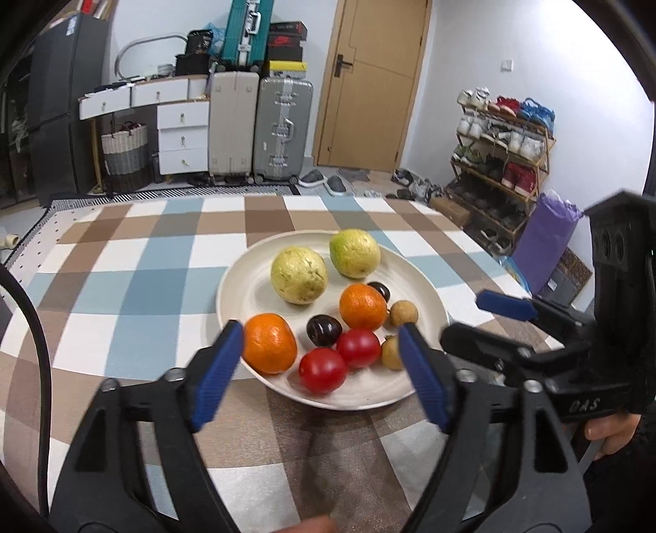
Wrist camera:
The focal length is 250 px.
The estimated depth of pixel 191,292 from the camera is 0.24 m.
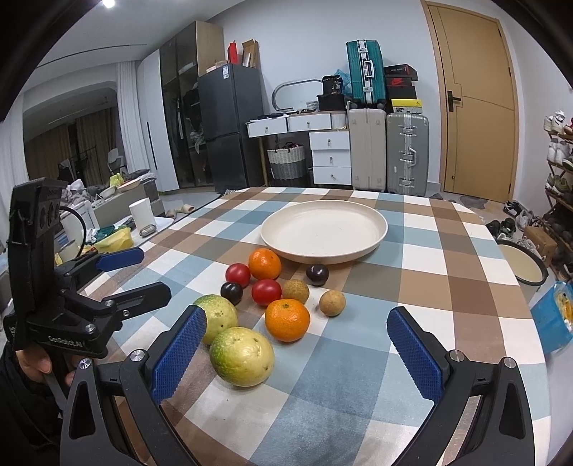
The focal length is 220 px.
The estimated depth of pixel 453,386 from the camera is 0.05 m.
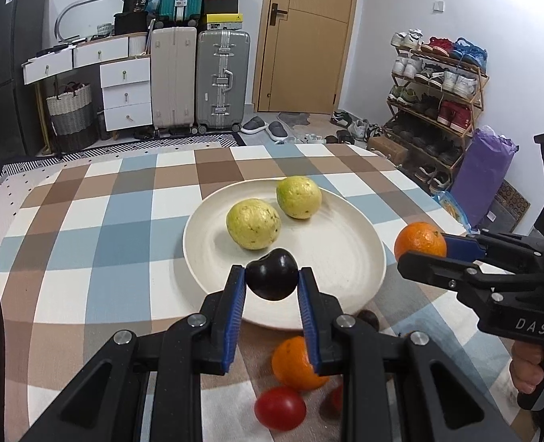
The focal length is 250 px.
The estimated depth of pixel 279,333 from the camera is 0.21 m.
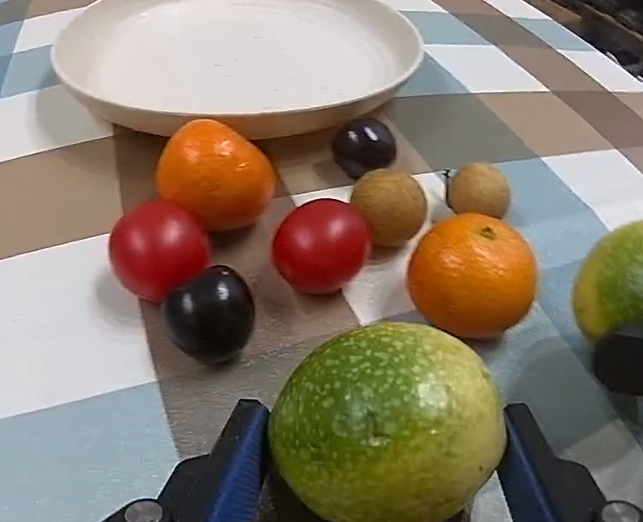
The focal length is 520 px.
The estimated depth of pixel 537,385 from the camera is 0.16 m.
